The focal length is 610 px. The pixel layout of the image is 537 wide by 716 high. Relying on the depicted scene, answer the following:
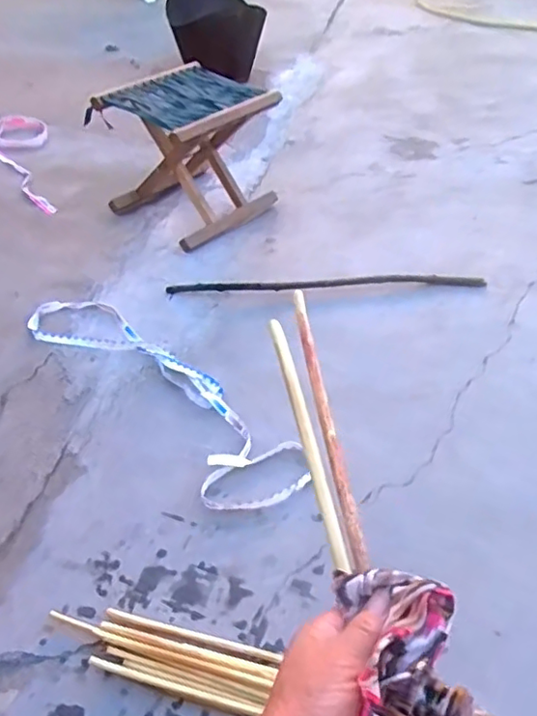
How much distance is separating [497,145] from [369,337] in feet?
2.91

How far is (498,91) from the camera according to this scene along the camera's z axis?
6.236 feet

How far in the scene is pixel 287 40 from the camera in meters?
2.17

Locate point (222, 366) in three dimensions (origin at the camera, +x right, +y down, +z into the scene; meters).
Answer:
(-0.082, 0.015, 1.087)

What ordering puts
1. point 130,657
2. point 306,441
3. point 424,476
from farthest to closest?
point 424,476
point 130,657
point 306,441

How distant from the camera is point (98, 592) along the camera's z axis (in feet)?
2.60

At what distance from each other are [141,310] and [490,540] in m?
0.74

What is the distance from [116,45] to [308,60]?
64.6 centimetres

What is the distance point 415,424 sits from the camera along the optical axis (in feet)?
3.26

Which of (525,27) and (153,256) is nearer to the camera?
(153,256)

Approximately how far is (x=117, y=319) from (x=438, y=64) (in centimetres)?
153.4

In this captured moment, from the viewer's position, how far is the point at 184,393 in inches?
40.68

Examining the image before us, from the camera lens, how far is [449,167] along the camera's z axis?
1.59 meters

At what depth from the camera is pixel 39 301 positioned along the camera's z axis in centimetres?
118.4

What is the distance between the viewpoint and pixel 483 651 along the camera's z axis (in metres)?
0.74

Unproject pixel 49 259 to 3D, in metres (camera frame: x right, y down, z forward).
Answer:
(-0.460, -0.208, 1.288)

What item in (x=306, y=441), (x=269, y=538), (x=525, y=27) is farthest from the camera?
(x=525, y=27)

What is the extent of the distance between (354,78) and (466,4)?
0.79 m

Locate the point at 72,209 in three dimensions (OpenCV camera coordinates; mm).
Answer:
(-456, -345, 1432)

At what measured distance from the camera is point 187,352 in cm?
111.1

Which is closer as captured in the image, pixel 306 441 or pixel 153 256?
pixel 306 441

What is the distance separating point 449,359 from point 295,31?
1.64m

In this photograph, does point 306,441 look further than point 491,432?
No
